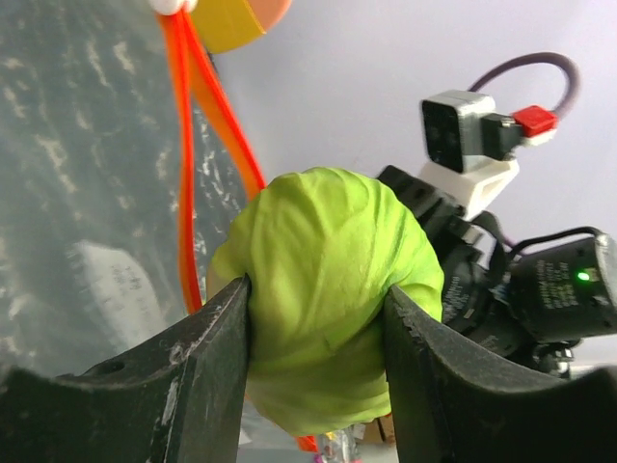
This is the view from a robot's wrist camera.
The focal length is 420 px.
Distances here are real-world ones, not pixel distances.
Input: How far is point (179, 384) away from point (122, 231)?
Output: 0.462 m
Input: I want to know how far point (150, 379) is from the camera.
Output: 0.061 m
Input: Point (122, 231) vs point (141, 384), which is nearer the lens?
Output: point (141, 384)
